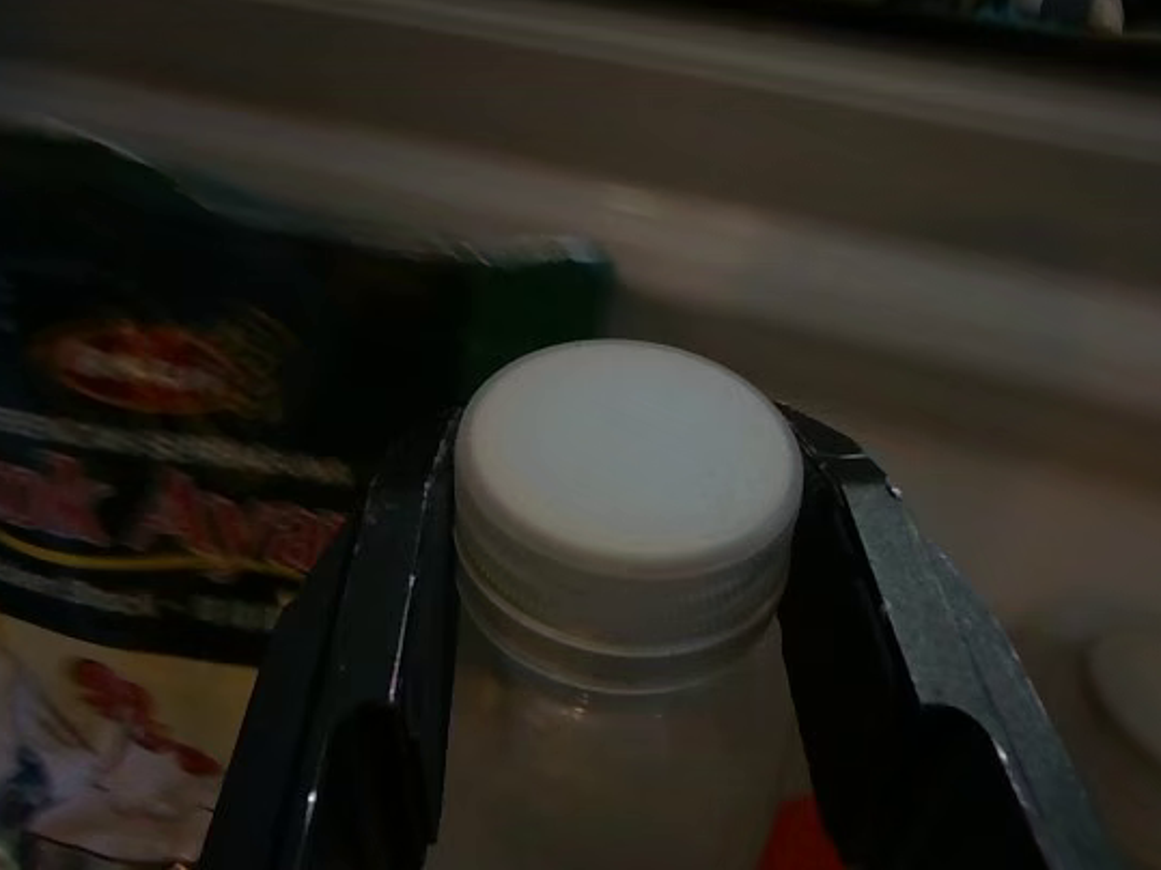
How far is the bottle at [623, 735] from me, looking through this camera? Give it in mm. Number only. 83
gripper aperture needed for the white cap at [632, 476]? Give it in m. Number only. 0.031
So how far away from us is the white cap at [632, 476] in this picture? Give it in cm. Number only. 8.0
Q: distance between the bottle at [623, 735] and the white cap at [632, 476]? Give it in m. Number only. 0.025
